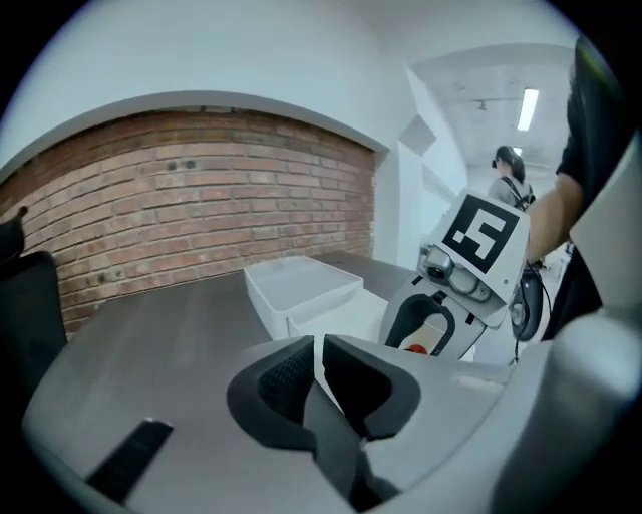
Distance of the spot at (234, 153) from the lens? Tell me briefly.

The camera sees the spot at (234, 153) at a depth of 19.7 inches.

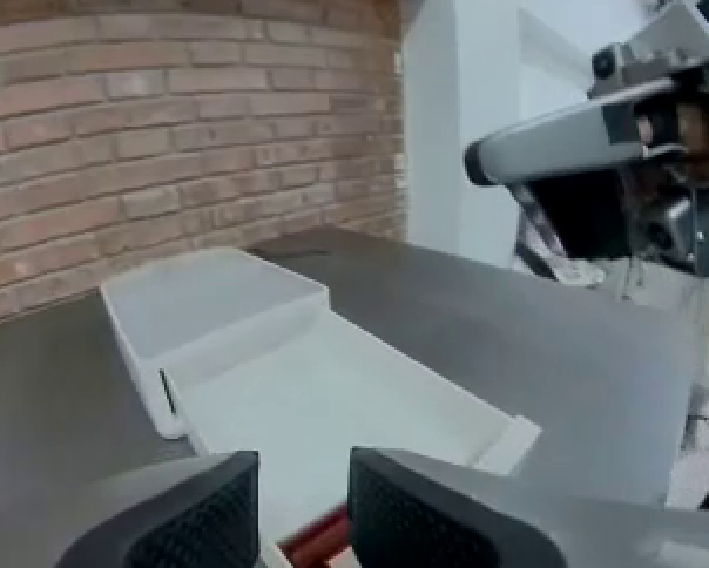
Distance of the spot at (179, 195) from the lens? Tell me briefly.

The camera sees the spot at (179, 195) at a depth of 27.1 inches.

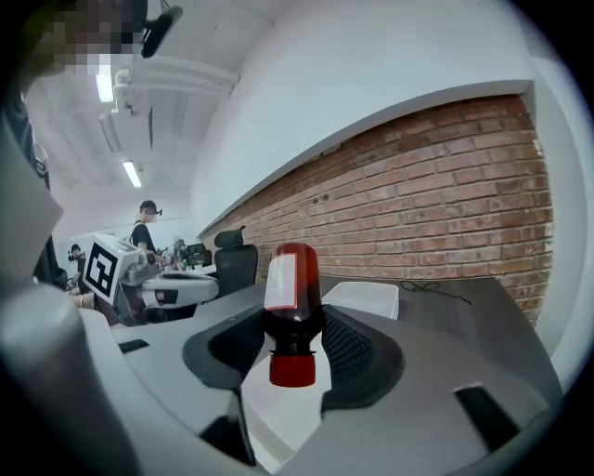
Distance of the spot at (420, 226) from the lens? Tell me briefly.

The camera sees the spot at (420, 226) at a depth of 18.3 inches.

